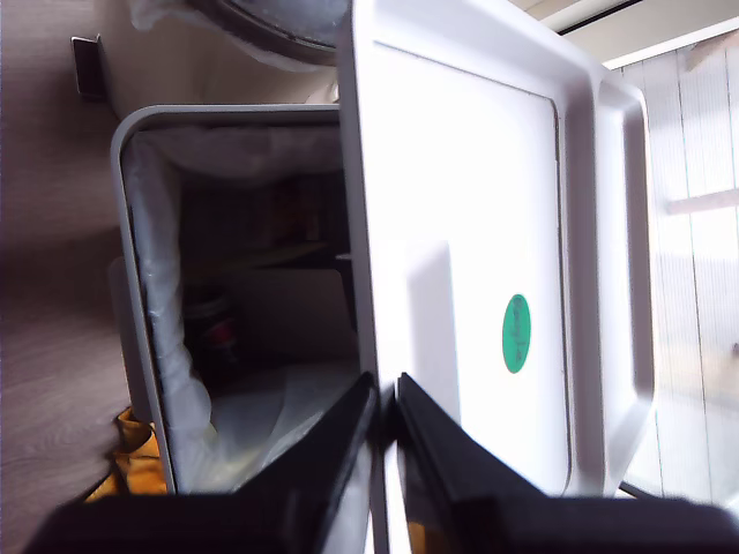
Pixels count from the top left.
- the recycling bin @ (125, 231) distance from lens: 27.0 cm
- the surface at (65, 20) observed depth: 80.9 cm
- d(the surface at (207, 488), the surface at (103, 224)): 67.7 cm
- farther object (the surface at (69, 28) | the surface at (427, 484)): The surface at (69, 28)
